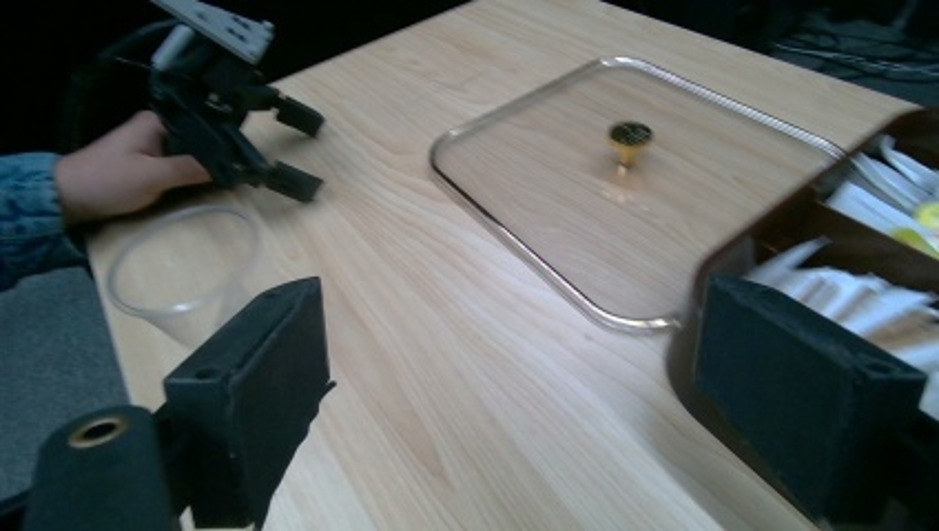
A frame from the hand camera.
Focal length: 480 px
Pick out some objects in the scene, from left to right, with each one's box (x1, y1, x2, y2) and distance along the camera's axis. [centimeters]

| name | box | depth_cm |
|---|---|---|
| clear tray | [430, 58, 844, 332] | 38.6 |
| gold knob | [609, 122, 653, 168] | 35.7 |
| brown box | [669, 108, 939, 529] | 7.8 |

